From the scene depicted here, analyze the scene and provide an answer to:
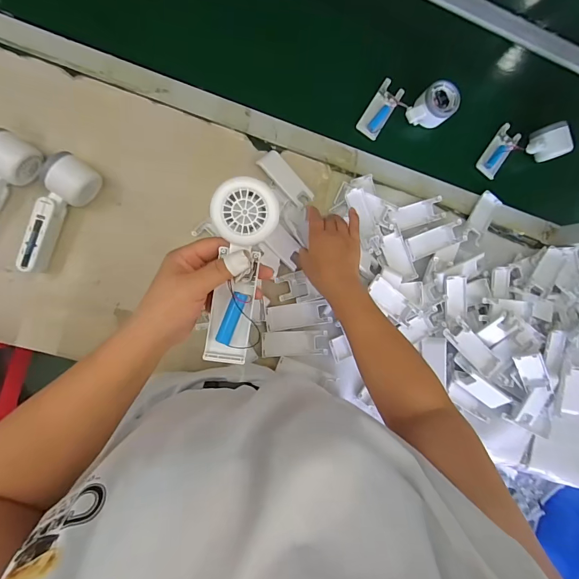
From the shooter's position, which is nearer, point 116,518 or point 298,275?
point 116,518

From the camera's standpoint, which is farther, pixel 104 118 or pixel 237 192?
pixel 104 118

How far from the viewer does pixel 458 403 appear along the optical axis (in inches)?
23.98

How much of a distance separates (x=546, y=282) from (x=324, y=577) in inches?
24.30

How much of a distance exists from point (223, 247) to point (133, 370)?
0.425ft

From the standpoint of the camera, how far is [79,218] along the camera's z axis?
52.6cm

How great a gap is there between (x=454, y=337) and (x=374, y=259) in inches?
7.11

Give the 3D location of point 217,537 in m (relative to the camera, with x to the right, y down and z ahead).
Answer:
(-0.039, 0.135, 0.200)

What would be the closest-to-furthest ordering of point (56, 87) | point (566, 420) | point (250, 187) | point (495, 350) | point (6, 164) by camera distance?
point (250, 187) → point (6, 164) → point (56, 87) → point (495, 350) → point (566, 420)

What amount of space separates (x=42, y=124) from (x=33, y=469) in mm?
468

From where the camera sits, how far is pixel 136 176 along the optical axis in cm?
54.8

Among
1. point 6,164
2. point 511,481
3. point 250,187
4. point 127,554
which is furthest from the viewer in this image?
point 511,481

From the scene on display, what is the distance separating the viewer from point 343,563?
0.199m

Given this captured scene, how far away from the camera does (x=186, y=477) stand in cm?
23.2

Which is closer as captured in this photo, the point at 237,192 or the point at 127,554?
the point at 127,554

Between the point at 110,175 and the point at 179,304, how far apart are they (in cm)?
34.9

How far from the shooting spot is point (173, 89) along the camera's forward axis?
1.784 feet

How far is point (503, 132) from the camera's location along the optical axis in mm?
643

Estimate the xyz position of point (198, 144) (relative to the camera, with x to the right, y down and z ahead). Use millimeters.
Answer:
(-140, -224, 552)

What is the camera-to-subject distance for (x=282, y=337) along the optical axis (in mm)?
566

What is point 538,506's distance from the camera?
836 mm

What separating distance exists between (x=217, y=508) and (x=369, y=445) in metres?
0.120

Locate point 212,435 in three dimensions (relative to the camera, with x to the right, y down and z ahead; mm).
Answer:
(-56, 107, 268)
